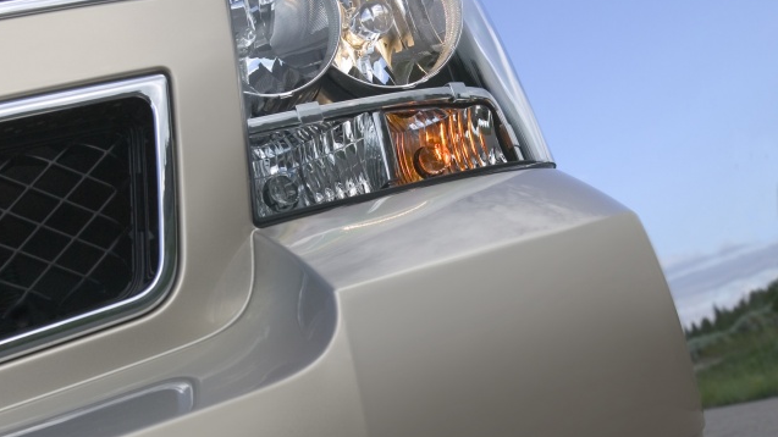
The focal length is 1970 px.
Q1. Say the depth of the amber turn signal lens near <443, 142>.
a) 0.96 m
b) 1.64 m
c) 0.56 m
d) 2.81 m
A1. b

